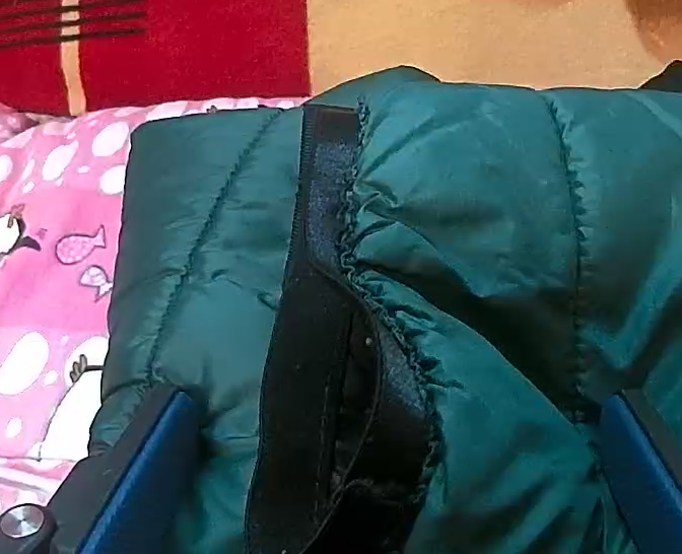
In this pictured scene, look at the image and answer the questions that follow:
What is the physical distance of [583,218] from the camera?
4.71 inches

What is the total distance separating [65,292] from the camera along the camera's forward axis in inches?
8.26

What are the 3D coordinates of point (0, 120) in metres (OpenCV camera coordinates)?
(-0.192, -0.084, 0.306)

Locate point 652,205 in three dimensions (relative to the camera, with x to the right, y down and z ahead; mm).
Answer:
(66, -15, 120)

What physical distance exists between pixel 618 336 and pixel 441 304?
1.51 inches

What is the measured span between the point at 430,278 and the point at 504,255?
0.051 ft

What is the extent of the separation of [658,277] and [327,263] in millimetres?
67

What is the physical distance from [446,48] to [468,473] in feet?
0.706

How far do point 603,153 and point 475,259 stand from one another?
0.041 metres

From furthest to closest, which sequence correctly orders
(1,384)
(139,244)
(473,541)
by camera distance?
(1,384) → (139,244) → (473,541)

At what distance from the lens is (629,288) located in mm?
117

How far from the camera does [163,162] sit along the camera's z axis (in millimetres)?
172

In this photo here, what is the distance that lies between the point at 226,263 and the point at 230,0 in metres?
0.191

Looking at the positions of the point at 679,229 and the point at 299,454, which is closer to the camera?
the point at 299,454

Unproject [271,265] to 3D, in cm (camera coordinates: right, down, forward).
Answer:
(-1.5, -0.2, 13.6)

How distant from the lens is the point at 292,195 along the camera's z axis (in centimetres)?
15.1

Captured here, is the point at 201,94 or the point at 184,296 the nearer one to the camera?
the point at 184,296

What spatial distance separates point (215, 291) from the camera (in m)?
0.132

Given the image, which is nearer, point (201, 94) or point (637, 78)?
point (637, 78)

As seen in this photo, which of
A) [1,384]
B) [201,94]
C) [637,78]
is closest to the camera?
[1,384]

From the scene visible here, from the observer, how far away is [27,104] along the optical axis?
1.057 ft

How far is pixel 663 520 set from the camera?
80 millimetres

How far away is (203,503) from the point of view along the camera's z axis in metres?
0.109
